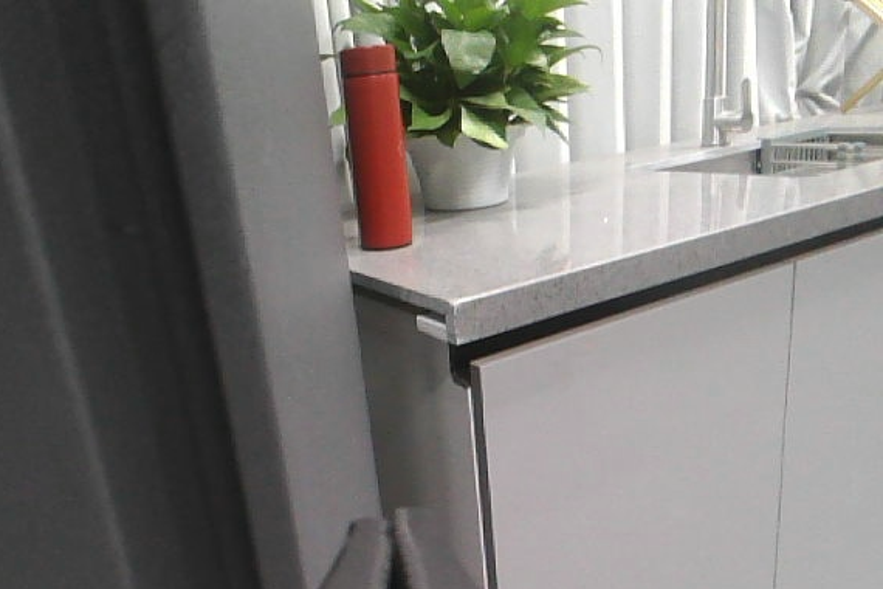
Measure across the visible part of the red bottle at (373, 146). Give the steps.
Physical size: about 7.2 cm
Endpoints: (350, 149), (405, 143)
Apparent size = sqrt((405 - 350)^2 + (149 - 143)^2) = 55 px
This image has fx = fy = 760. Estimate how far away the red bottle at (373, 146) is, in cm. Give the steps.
Depth = focal length * physical size / apparent size = 760 * 7.2 / 55 = 99.5 cm
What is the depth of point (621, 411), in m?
0.928
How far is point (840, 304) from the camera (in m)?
1.084
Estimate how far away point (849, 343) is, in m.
1.125
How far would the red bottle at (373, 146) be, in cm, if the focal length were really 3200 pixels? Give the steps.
Depth = focal length * physical size / apparent size = 3200 * 7.2 / 55 = 418.9 cm
